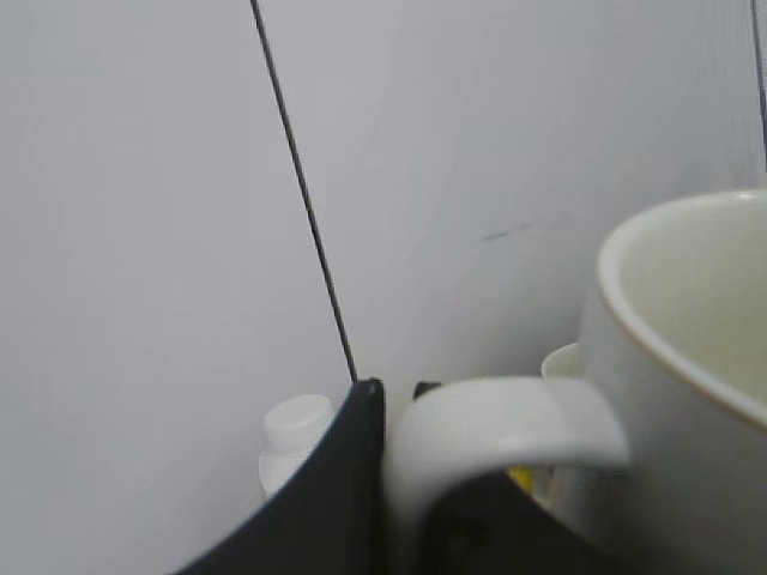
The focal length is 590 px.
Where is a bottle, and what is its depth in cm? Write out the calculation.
Pixel: (296, 424)
Edges: (260, 474), (316, 394)
Size in pixels = √((316 − 260)² + (474 − 394)²) = 98 px
Physical size ≈ 5.5 cm
Depth = focal length × physical size ÷ size in pixels = 590 × 5.5 ÷ 98 = 33.1 cm
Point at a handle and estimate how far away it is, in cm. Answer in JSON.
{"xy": [472, 428], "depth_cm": 7.7}
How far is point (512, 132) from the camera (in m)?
0.438
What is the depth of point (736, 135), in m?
0.509
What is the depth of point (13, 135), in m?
0.336
